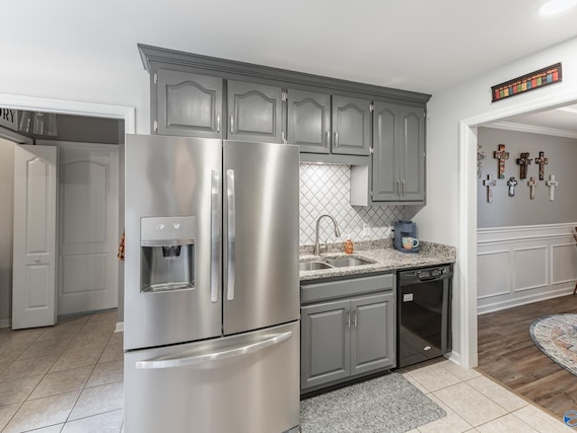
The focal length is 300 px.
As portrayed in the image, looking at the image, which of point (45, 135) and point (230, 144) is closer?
point (230, 144)

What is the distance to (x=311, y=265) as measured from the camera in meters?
2.69

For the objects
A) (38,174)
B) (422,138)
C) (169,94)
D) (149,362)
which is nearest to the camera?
(149,362)

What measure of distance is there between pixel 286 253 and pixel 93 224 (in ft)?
10.9

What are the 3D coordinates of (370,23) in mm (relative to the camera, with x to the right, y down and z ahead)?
(496, -1156, 1780)

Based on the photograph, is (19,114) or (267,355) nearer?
(267,355)

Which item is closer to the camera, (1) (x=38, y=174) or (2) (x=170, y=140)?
(2) (x=170, y=140)

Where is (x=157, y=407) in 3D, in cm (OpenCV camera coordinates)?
(-70, 103, 165)

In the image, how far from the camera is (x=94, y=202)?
13.3 feet

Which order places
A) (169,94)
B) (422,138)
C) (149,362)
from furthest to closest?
(422,138) → (169,94) → (149,362)

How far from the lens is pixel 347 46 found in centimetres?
204

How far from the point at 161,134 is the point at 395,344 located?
2.46 metres

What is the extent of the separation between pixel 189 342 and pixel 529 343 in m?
3.36

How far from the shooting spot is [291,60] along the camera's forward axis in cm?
225

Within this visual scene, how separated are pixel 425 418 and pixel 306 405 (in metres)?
0.82

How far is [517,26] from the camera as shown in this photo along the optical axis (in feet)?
5.78

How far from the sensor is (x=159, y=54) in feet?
6.90

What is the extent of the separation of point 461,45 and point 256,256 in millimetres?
1977

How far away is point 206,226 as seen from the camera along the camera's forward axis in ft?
5.68

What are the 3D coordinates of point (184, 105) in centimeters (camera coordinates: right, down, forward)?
(-74, -79, 217)

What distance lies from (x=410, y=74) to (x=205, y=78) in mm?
1660

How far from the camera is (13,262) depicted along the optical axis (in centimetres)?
356

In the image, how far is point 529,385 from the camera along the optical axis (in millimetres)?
2321
